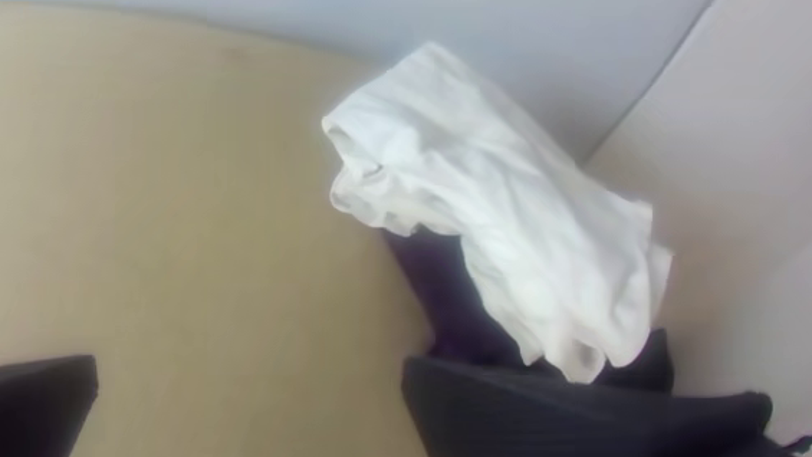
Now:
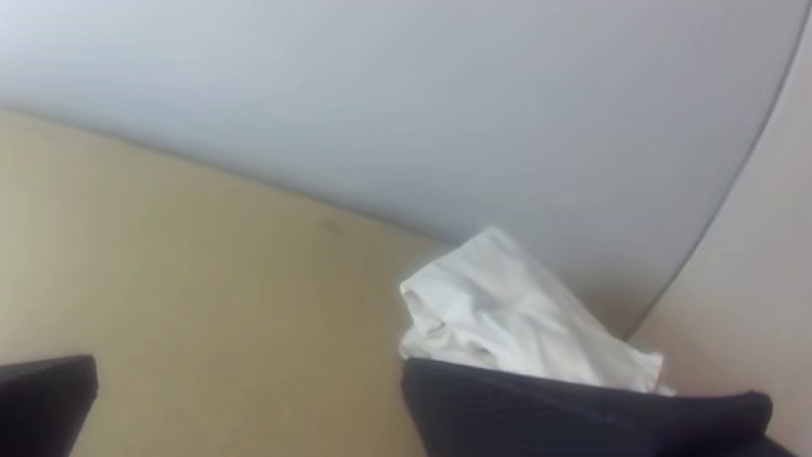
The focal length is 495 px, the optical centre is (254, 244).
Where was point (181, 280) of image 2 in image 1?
[55, 150]
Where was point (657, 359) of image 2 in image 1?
[646, 211]
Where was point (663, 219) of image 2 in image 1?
[624, 41]
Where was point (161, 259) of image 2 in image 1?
[30, 128]
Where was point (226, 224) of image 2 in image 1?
[105, 71]
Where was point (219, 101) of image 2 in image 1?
out of view
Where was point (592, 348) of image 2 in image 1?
[572, 196]
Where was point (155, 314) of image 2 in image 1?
[28, 198]
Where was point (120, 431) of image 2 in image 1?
[6, 359]
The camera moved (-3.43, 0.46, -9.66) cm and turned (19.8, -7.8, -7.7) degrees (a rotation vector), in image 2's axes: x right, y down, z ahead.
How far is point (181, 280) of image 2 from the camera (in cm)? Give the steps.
Same point in image 1: (55, 150)
Lens distortion: too large to triangulate
Depth ≈ 51.4 cm
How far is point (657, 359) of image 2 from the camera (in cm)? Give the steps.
Same point in image 1: (646, 211)
Lens distortion: too large to triangulate
Depth ≈ 33.3 cm
